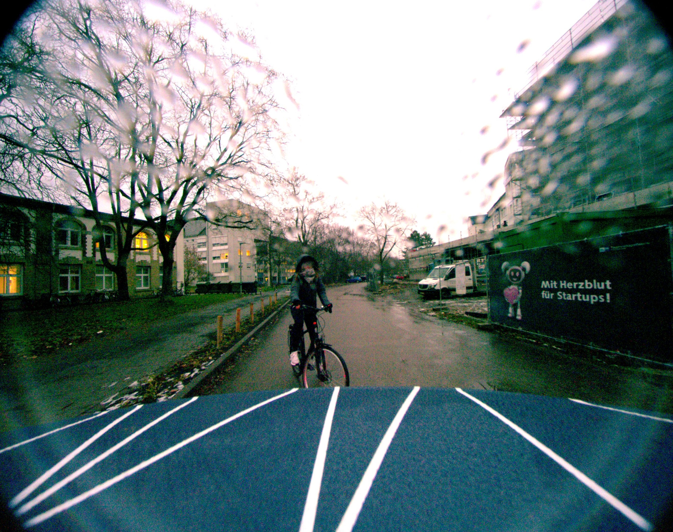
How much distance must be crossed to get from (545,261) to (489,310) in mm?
2021

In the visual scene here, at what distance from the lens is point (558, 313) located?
448 centimetres

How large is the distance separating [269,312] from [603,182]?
1130 inches

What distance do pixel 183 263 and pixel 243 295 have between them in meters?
11.1

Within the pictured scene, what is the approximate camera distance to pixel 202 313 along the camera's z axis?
10978 millimetres

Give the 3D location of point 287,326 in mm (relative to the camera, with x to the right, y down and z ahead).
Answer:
(-681, 789, 3209)

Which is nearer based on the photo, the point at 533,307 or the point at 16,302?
the point at 533,307

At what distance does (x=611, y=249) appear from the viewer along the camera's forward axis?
3625 millimetres

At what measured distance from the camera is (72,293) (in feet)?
61.4

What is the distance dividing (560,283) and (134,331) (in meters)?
11.3

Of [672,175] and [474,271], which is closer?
[474,271]

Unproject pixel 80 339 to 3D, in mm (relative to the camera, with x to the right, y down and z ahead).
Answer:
(-7048, 1944, 6465)

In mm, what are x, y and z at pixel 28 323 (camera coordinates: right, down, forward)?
(-12421, 2194, 9505)

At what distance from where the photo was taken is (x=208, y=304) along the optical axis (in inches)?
558

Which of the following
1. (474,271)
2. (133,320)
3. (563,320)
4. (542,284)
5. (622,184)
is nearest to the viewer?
(563,320)

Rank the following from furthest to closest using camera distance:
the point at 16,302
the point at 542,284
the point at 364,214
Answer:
the point at 364,214 > the point at 16,302 > the point at 542,284

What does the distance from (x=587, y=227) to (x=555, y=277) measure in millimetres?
1954

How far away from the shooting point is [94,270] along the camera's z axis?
19.8 meters

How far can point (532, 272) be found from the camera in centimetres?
504

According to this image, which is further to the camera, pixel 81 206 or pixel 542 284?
pixel 81 206

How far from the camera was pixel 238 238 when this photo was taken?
178 feet

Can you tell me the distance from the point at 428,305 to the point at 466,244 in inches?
818

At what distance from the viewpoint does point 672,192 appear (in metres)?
12.7
